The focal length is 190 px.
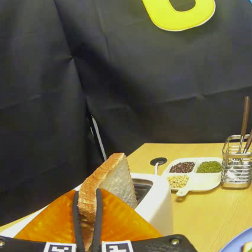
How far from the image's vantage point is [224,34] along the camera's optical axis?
0.549 m

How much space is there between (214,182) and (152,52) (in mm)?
598

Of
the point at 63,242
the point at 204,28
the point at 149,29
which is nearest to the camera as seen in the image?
the point at 63,242

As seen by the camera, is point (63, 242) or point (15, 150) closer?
point (63, 242)

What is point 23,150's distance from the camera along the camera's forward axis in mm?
749

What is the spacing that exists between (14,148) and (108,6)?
2.915 ft

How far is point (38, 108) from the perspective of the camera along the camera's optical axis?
81.6 cm

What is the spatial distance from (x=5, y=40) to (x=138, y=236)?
0.972 m

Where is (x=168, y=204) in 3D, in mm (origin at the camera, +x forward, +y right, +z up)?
(196, 50, -99)

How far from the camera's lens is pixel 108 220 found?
98 millimetres

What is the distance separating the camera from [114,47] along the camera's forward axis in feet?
2.711

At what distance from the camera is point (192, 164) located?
1.653 ft

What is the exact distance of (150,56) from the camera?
74.4 cm

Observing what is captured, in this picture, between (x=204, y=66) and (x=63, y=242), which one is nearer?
(x=63, y=242)

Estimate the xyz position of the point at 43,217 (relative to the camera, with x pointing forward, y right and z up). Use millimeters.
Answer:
(93, -44, -62)

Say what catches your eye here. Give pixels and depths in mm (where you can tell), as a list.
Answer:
- blue plate (235, 248)
- wooden table (222, 217): 296 mm
- white toaster (154, 199): 180 mm

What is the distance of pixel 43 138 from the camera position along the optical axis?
832 millimetres

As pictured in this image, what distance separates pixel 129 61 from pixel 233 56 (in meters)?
0.449
